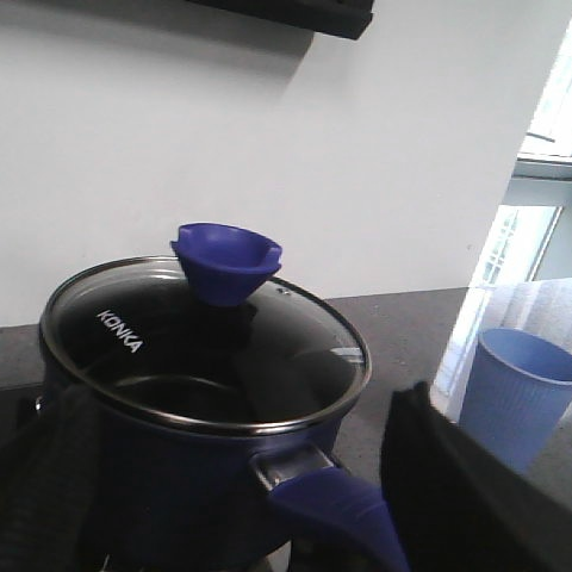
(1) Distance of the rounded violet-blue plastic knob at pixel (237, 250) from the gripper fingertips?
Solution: 19.6 centimetres
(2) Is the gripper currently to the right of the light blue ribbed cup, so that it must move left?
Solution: no
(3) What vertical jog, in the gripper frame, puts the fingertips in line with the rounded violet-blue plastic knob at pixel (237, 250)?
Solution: down: 3.1 centimetres
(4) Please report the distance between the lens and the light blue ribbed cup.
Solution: 42.8 centimetres
